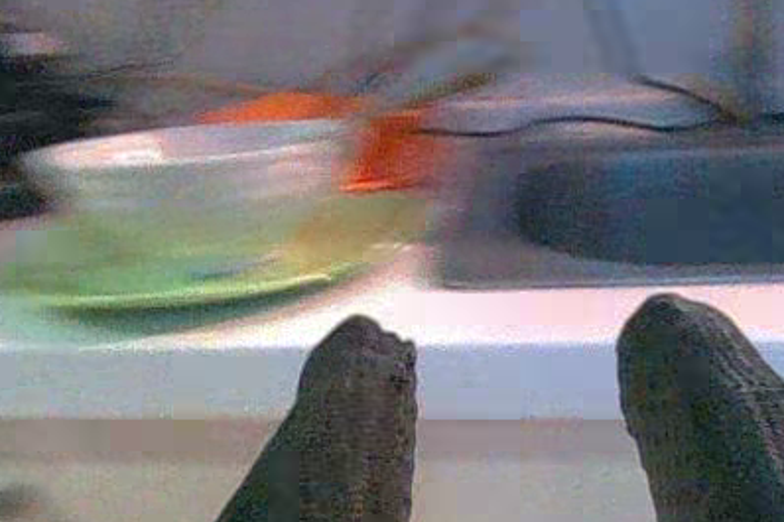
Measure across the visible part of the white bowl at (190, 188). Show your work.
Physical size ~ 13.6 cm
Opposite edges: (51, 199), (336, 178)
Apparent size = sqrt((336 - 51)**2 + (199 - 178)**2) = 286 px
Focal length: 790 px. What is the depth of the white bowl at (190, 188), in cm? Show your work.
Distance from the camera = focal length * physical size / apparent size = 790 * 13.6 / 286 = 37.6 cm
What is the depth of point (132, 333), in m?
0.34
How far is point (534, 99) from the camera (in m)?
0.80
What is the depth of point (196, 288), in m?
0.40
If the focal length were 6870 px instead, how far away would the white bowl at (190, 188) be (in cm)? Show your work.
Distance from the camera = focal length * physical size / apparent size = 6870 * 13.6 / 286 = 326.7 cm
